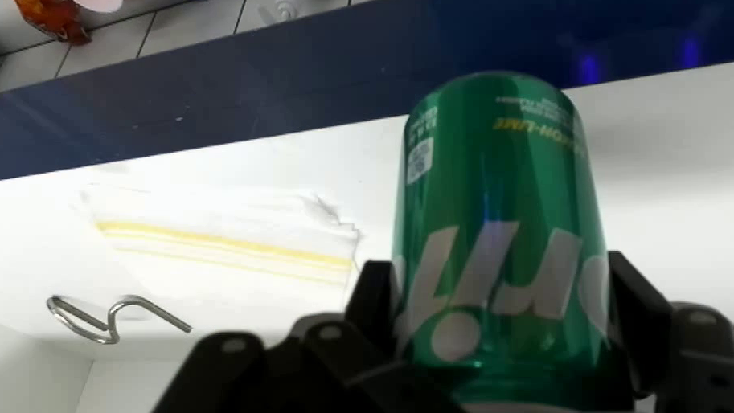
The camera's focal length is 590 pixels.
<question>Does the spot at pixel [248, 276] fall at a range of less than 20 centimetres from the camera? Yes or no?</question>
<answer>No.</answer>
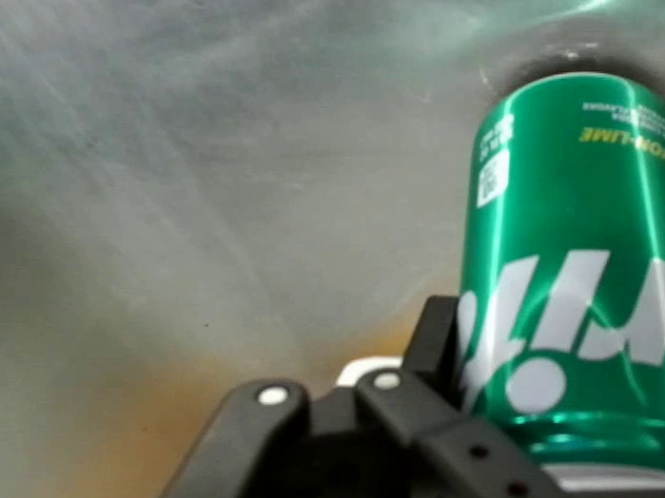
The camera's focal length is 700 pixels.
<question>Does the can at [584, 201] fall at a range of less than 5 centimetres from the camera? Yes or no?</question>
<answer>No.</answer>
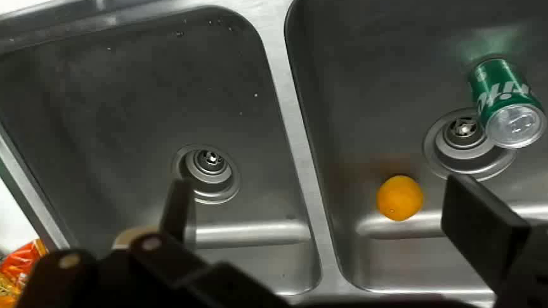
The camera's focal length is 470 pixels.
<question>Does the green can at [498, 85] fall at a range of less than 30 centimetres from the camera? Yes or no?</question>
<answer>No.</answer>
